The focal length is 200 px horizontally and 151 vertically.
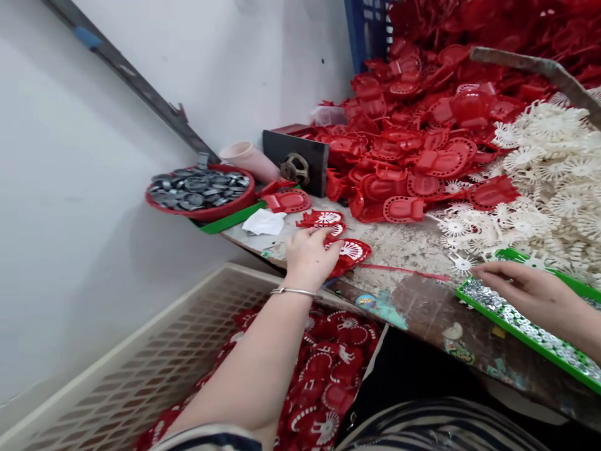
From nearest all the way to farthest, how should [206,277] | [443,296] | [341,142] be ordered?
[443,296] → [341,142] → [206,277]

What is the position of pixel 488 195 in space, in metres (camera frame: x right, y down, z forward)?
(0.348, -0.081, 0.283)

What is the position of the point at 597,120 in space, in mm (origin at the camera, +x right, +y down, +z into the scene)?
(468, -242, 159)

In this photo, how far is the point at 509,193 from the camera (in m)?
0.266

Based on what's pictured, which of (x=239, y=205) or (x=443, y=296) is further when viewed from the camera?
(x=239, y=205)

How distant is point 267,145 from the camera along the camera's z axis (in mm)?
676

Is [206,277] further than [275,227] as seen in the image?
Yes

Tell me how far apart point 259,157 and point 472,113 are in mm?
511

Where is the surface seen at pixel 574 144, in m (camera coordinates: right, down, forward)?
(0.413, -0.178, 0.168)

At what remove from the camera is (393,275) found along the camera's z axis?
32.8 centimetres

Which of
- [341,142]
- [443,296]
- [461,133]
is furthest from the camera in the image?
[341,142]

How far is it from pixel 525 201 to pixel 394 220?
0.276m

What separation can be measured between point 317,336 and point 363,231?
2.063 ft

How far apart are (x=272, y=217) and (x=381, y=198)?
25.6cm

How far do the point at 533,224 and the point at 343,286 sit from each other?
0.366 meters

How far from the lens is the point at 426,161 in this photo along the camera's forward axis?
1.135 feet

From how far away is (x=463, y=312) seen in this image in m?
0.235

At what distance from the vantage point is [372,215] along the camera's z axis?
0.449m

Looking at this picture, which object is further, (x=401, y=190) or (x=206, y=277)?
(x=206, y=277)

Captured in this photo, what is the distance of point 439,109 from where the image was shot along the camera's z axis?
389 millimetres

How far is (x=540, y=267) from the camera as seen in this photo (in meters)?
0.192

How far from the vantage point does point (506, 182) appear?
0.268m

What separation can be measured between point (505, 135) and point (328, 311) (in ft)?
3.475
